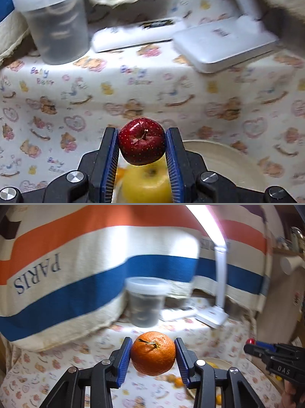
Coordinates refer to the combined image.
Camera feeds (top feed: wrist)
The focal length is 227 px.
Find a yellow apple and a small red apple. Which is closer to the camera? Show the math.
Yellow apple: at (148, 195), depth ~ 20.3 cm
Small red apple: at (142, 146), depth ~ 10.9 cm
Depths: 10.9 < 20.3
Closer: small red apple
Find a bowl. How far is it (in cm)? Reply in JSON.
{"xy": [230, 158], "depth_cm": 28.5}
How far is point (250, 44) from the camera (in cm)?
25.1
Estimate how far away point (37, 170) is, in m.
0.311
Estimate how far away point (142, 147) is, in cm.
10.9
